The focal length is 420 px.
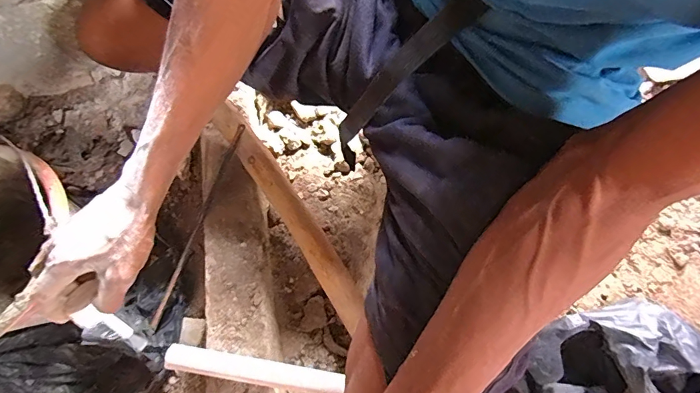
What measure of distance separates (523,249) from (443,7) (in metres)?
0.20

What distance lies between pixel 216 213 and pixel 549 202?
1.348 ft

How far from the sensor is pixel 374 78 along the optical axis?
374 mm

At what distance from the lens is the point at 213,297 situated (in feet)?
1.71

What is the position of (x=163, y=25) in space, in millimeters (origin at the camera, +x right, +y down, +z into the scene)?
(-218, -200, 489)

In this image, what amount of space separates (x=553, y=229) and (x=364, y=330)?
19.2cm

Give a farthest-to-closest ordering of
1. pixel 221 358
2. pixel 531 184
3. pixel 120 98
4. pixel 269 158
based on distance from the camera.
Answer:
pixel 120 98
pixel 269 158
pixel 221 358
pixel 531 184

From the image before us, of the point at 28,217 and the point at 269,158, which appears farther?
the point at 28,217

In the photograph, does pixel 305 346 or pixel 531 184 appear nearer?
pixel 531 184

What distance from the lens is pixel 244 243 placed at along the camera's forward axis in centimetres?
54.7

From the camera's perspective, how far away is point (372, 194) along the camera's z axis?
0.62m

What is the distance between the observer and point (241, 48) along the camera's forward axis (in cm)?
37.3

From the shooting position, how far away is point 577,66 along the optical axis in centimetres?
34.3

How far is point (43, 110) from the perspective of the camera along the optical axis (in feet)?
2.33

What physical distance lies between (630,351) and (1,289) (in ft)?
2.62

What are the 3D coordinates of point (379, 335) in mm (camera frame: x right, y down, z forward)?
(25, 119, 357)

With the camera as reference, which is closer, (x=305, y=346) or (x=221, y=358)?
(x=221, y=358)

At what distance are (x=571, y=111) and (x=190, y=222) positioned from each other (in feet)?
1.74

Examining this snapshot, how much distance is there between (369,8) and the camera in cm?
39.2

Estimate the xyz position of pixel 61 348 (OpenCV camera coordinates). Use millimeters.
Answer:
(-415, 219, 601)

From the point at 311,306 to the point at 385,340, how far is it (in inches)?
9.52

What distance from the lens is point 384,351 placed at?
346mm

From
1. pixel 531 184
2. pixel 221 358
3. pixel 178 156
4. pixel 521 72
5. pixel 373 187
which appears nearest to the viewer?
pixel 531 184
